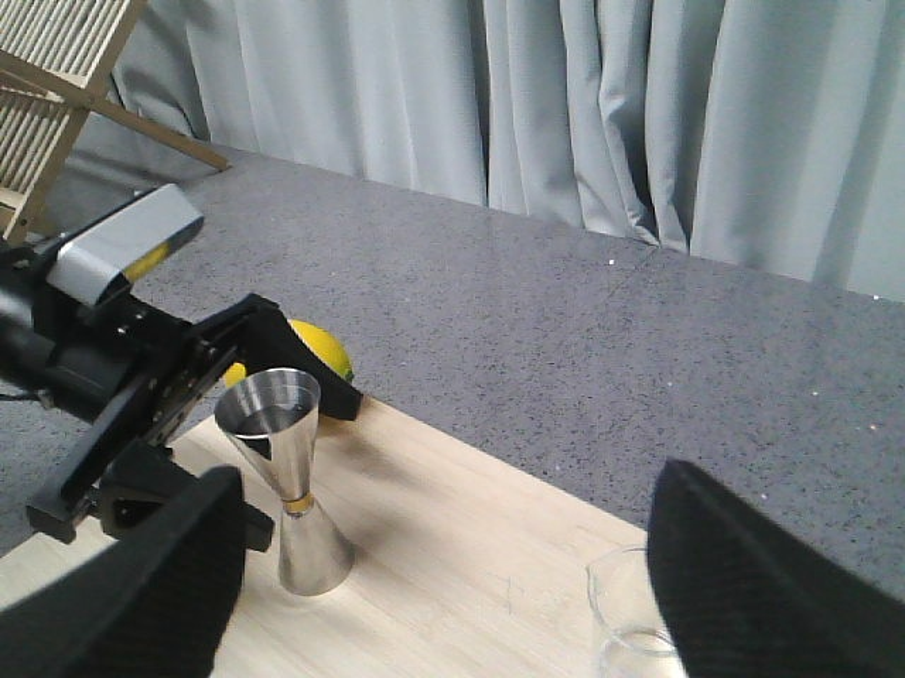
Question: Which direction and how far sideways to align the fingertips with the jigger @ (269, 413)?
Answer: left: 3.3 in

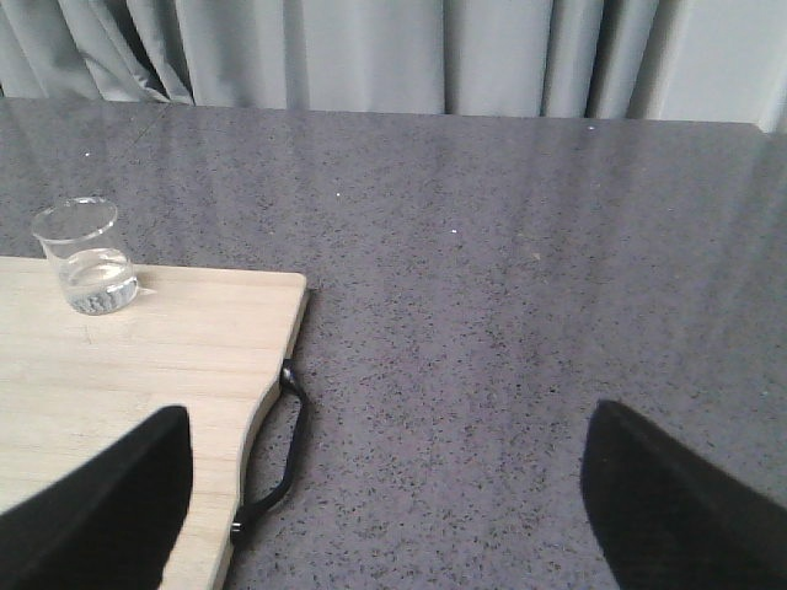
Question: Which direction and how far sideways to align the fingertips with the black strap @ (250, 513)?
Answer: left: 2.7 in

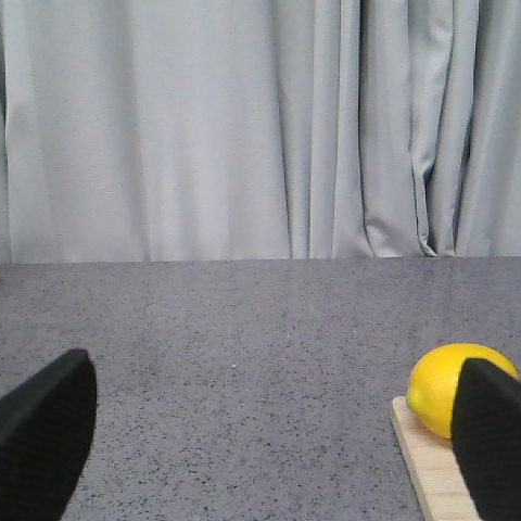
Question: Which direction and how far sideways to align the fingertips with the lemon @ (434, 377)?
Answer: right: 4.5 in

